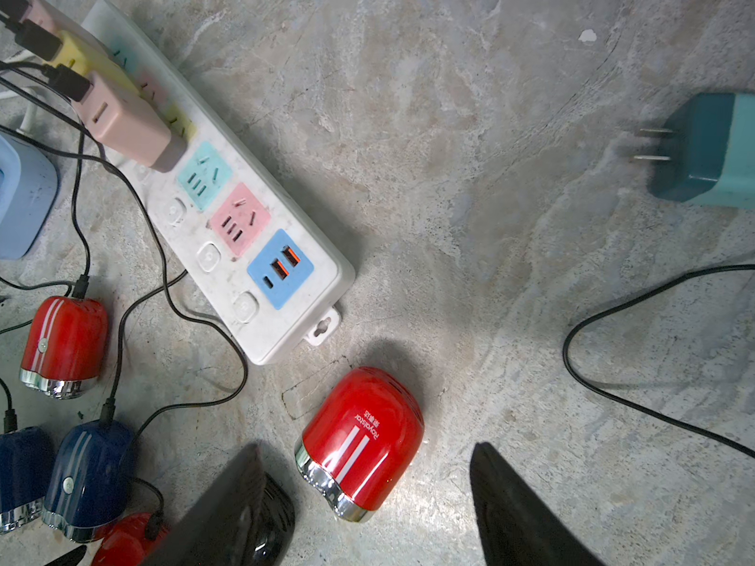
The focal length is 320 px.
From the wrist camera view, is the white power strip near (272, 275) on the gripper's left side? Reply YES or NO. YES
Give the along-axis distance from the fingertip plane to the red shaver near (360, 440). Approx. 5.3 centimetres
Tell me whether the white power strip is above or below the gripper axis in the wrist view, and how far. Up 0.5 centimetres
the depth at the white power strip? Approx. 19.1 centimetres
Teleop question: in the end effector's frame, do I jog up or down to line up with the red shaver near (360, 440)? Down
